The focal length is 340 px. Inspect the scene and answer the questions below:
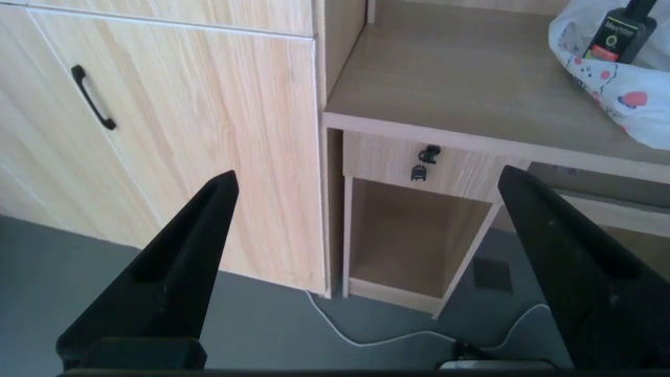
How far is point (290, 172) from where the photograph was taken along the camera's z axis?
631mm

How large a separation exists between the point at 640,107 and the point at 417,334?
0.772 metres

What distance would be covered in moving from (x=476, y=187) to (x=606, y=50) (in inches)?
11.88

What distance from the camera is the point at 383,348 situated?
972 mm

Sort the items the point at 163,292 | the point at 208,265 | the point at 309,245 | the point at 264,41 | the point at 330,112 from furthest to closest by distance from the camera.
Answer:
1. the point at 309,245
2. the point at 330,112
3. the point at 264,41
4. the point at 208,265
5. the point at 163,292

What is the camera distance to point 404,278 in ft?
3.200

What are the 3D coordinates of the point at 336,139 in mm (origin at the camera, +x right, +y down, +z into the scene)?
(0, -98, 601)

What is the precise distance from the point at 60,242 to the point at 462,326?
4.657 ft

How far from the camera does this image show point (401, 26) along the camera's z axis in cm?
69.5

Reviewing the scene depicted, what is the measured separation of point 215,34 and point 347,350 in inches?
33.96

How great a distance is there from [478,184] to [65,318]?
1.257m

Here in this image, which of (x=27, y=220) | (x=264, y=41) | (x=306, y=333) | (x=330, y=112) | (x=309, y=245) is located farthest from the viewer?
(x=27, y=220)

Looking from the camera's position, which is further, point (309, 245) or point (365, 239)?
point (365, 239)

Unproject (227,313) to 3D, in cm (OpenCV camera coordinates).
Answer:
(-33.7, 36.5, 104.3)

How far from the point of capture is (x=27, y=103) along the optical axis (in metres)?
0.676

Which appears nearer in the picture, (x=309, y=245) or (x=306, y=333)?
(x=309, y=245)

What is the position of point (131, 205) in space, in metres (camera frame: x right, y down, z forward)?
(-0.547, 0.027, 0.893)

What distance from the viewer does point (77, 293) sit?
1.098 meters

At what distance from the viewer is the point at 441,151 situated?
1.729 feet

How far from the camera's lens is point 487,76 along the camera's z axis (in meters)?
0.581

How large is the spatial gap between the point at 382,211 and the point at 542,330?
0.580 meters

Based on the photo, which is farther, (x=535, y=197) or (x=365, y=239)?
(x=365, y=239)

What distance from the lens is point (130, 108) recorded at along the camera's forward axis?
607mm
